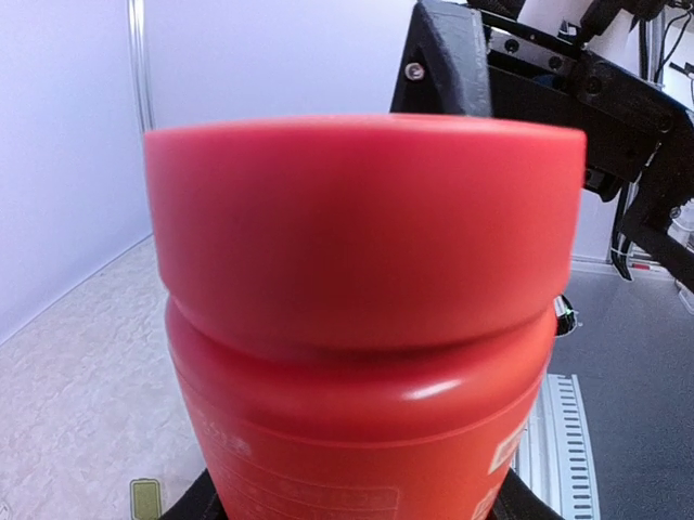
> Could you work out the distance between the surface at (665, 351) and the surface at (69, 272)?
103.6 centimetres
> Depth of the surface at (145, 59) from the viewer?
70.7 centimetres
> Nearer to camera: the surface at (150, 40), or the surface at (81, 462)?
the surface at (81, 462)
